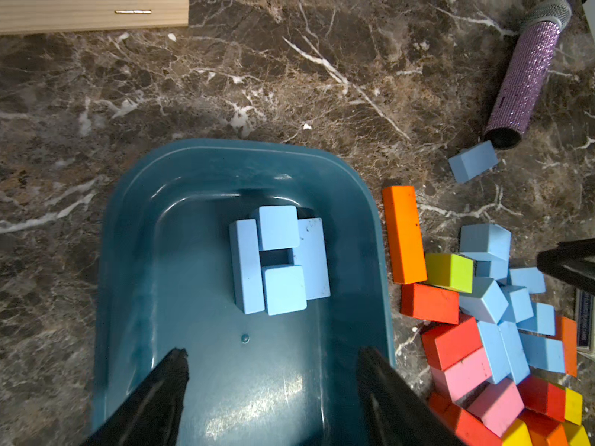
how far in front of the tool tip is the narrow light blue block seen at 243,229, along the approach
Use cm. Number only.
9.0
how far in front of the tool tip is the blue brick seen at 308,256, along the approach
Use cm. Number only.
10.5
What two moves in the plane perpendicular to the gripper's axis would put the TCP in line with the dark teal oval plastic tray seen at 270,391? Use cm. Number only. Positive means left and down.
(-0.2, 11.3)
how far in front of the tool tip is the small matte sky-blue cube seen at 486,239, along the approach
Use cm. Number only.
16.0
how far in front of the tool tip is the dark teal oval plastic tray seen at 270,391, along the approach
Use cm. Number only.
5.4
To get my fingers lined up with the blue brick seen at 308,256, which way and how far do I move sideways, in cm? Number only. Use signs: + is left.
-3.2
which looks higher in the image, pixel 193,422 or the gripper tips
the gripper tips
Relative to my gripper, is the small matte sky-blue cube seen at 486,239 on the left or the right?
right
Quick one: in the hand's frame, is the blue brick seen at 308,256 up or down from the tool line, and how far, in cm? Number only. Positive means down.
3.0
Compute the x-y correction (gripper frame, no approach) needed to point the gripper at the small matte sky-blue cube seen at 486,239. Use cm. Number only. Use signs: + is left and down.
(-22.8, 5.0)
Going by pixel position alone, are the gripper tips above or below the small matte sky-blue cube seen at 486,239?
below
